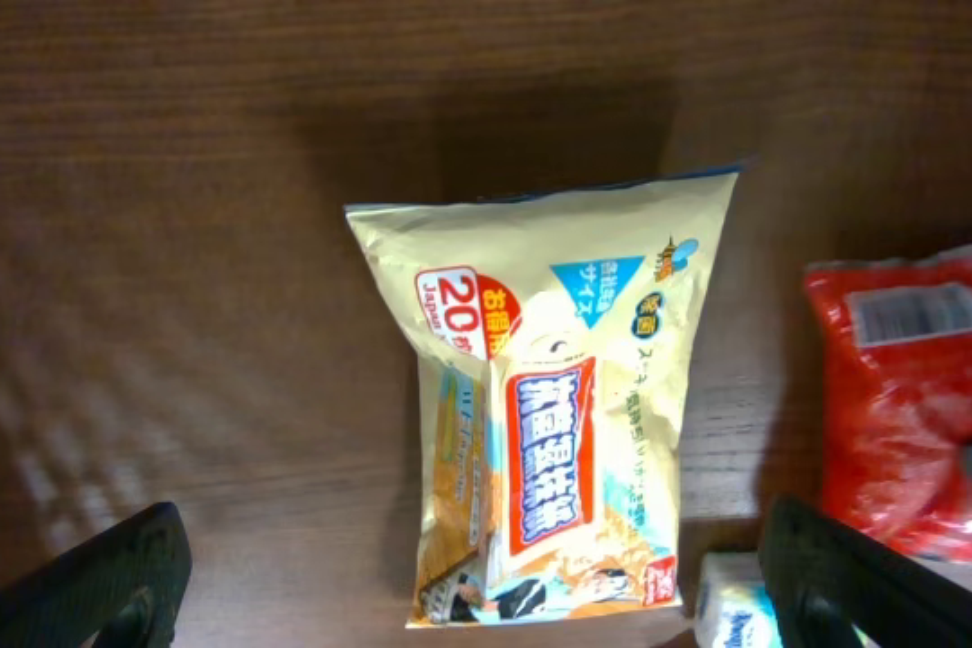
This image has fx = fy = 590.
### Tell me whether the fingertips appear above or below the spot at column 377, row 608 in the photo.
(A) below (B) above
B

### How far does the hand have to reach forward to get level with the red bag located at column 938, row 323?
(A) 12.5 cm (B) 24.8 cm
A

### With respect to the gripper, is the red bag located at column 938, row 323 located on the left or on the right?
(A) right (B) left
A

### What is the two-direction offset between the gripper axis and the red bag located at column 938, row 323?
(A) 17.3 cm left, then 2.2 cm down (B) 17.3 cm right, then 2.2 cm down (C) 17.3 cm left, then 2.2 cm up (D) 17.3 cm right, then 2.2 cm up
B

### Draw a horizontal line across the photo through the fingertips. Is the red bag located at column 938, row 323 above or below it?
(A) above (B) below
A

